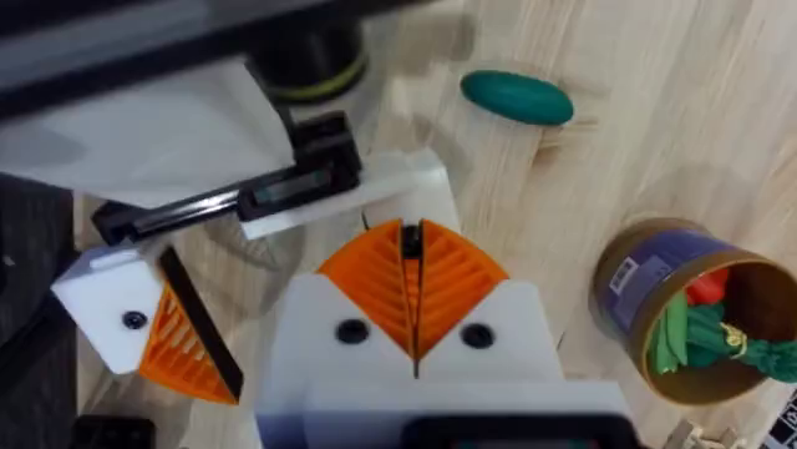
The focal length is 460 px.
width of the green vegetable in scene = 3.2 cm
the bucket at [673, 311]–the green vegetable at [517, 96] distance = 20.9 cm
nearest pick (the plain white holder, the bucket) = the plain white holder
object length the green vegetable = 9.1 cm
